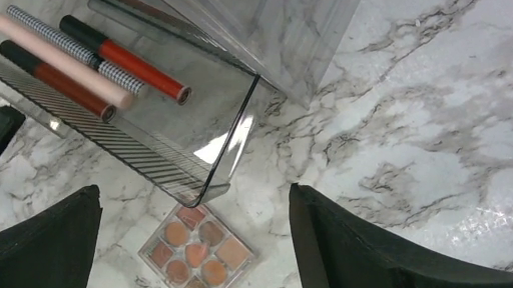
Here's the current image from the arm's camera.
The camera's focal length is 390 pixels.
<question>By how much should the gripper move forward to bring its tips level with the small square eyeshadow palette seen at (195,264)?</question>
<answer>Around 4 cm.</answer>
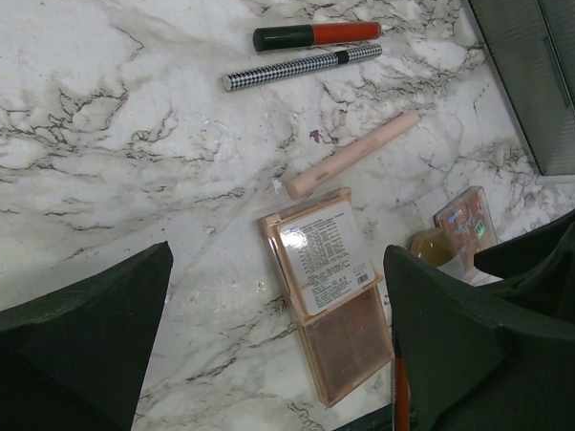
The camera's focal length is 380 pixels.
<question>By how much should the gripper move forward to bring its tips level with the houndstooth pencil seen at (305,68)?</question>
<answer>Around 14 cm.</answer>
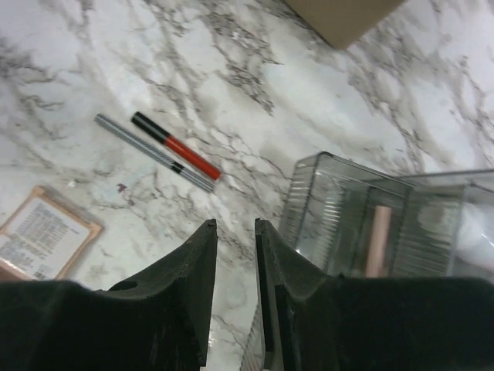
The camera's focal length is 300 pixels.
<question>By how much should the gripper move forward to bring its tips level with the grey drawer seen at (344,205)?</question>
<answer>Around 12 cm.</answer>
